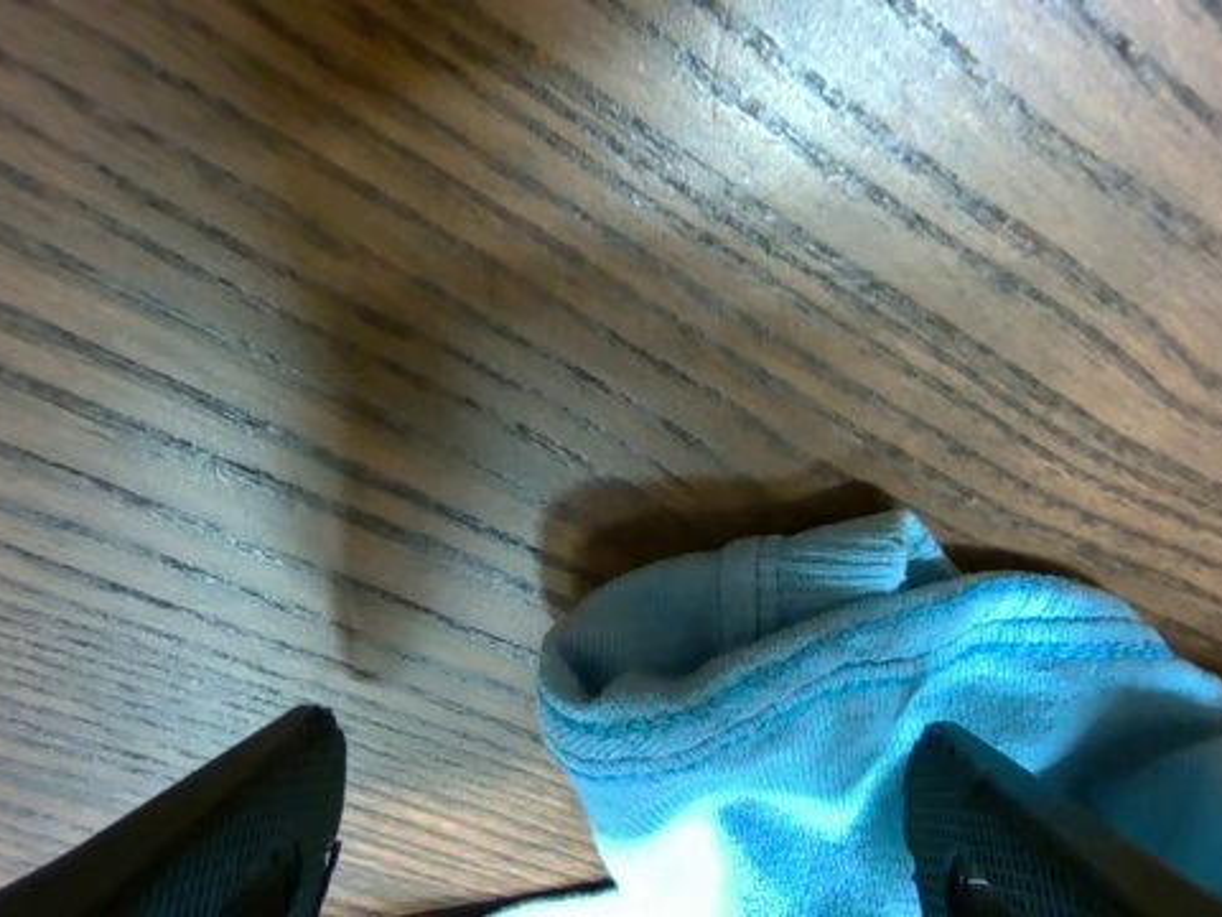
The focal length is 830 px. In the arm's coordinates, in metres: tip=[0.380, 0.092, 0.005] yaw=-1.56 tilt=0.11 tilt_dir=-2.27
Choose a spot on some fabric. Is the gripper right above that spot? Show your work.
Fabric: pixel (757, 666)
Going straight down, the gripper lands at: (623, 754)
Error right in the picture: about 0.014 m
Error up in the picture: about 0.015 m
Picture right, in the arm's axes = (cos(yaw), sin(yaw)) = (cos(-1.56), sin(-1.56)) = (0.011, -1.000)
Picture up, in the arm's axes = (-sin(yaw), cos(yaw)) = (1.000, 0.011)
Move = error right * picture right + error up * picture up = 0.014 * (0.011, -1.000) + 0.015 * (1.000, 0.011) = (0.015, -0.014) m
Goal = tip + move = (0.380, 0.092) + (0.015, -0.014) = (0.395, 0.078) m
Length of the move = sqrt(0.015^2 + (-0.014)^2) = 0.021 m
Lined up (within 0.02 m)? 0.021 >= 0.02, so no
